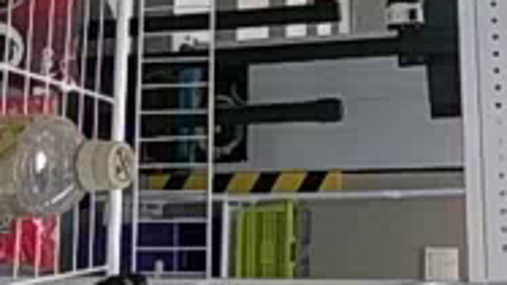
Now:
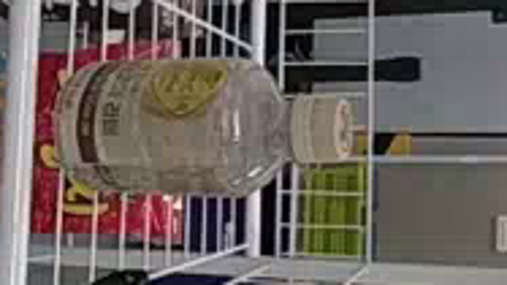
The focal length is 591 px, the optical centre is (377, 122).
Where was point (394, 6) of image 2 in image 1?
[316, 52]
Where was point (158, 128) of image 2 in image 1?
out of view
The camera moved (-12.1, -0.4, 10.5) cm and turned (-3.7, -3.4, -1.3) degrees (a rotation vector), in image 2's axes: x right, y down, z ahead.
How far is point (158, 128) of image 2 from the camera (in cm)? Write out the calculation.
Match in image 1: out of view, so can't triangulate
Depth ≈ 25.1 cm
